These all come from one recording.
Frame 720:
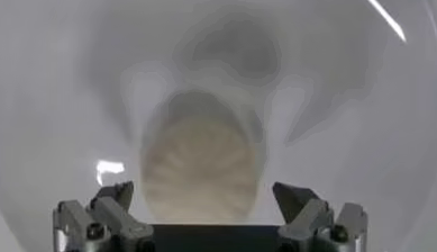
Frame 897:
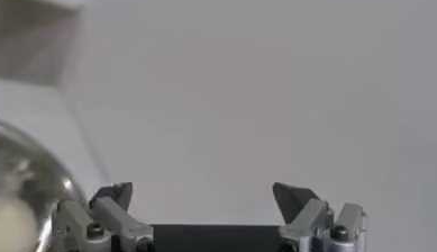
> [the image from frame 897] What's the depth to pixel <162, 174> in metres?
0.682 meters, roughly.
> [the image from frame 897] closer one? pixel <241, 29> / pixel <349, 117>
Pixel <349, 117>, it seems.
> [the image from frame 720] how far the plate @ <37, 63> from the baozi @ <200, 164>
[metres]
Estimated: 0.130 meters.
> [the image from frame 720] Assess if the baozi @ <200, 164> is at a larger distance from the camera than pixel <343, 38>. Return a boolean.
False
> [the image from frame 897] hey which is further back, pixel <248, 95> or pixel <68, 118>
My answer is pixel <68, 118>.
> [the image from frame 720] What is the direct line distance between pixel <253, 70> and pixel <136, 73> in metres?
I get 0.083 meters.
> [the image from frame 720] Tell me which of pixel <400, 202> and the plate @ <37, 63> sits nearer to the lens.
Going with the plate @ <37, 63>.
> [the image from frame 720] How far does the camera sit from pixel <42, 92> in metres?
0.241 meters from the camera.
